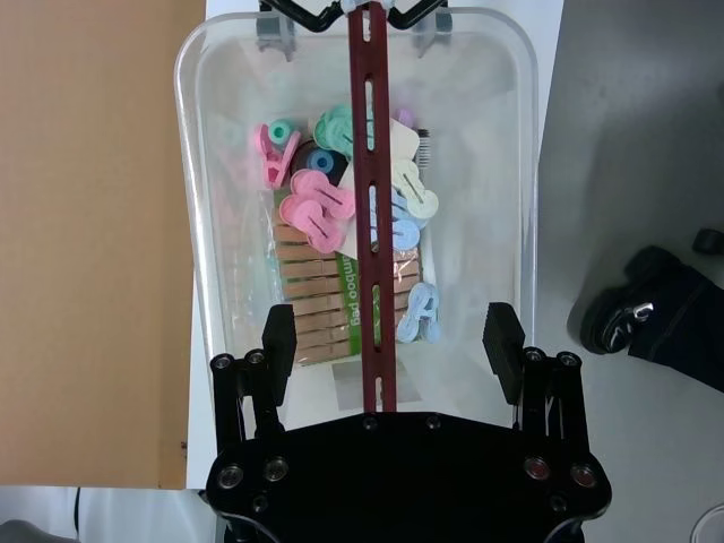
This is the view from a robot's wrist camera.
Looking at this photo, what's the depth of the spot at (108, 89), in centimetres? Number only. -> 39.1
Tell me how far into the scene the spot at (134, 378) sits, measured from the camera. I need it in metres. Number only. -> 0.443
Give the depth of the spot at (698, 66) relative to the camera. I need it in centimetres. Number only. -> 101.2
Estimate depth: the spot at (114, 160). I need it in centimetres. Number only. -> 40.4
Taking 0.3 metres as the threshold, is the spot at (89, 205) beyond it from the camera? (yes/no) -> Yes
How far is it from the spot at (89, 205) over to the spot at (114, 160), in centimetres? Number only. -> 4.9
